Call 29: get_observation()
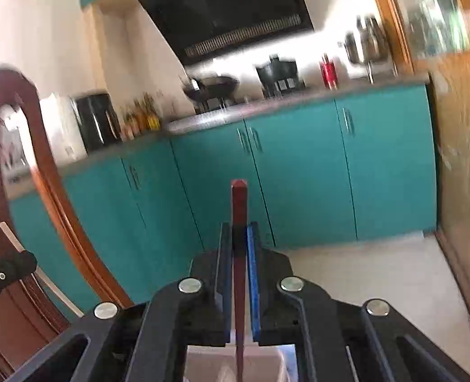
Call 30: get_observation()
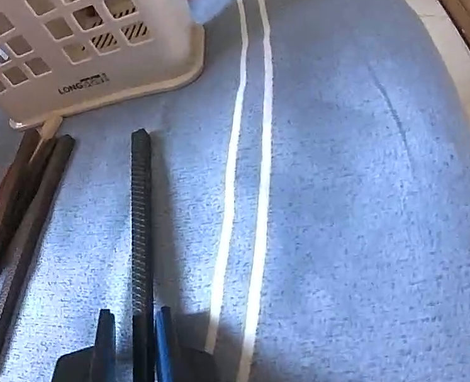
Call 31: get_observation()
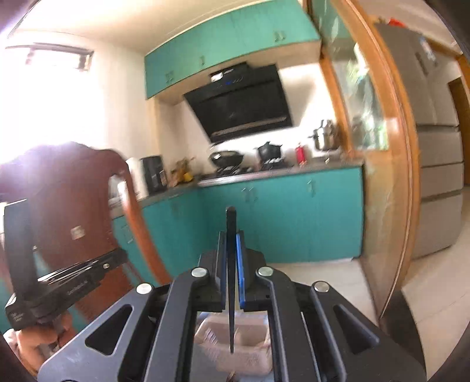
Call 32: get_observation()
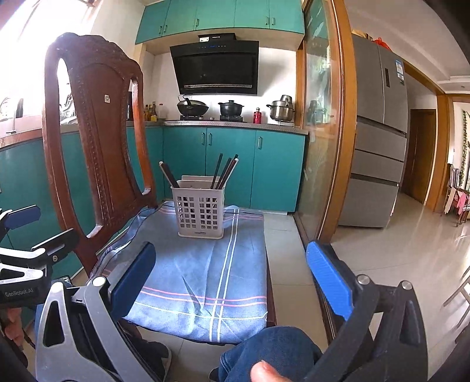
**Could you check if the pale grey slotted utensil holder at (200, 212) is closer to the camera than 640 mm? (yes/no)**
yes

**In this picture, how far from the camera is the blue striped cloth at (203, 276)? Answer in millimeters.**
approx. 359 mm

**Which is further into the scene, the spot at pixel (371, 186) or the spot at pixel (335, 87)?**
the spot at pixel (371, 186)

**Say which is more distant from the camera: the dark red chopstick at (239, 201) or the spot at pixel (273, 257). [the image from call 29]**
the dark red chopstick at (239, 201)

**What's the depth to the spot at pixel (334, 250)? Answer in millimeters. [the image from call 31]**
approx. 1187 mm

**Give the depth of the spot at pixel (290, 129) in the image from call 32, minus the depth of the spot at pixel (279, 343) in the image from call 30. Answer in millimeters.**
1290 mm

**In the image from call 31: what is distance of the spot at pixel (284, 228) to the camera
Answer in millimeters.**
approx. 1302 mm

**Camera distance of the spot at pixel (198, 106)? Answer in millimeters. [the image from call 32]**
approx. 1574 mm

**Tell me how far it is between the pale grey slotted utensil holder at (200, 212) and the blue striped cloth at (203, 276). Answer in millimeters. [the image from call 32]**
approx. 182 mm

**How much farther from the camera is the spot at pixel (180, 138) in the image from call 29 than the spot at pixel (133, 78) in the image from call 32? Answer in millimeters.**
896 mm

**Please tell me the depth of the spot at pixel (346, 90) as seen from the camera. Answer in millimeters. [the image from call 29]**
approx. 1033 mm

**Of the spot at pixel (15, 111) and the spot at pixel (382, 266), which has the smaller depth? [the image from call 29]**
the spot at pixel (15, 111)

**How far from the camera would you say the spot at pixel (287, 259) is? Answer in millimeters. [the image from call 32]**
approx. 1091 mm

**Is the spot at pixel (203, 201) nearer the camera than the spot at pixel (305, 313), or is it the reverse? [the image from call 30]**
the spot at pixel (305, 313)

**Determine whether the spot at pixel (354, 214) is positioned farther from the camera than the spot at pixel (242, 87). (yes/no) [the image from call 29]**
no

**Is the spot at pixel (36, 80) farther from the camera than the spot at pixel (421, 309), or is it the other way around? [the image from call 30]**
the spot at pixel (36, 80)

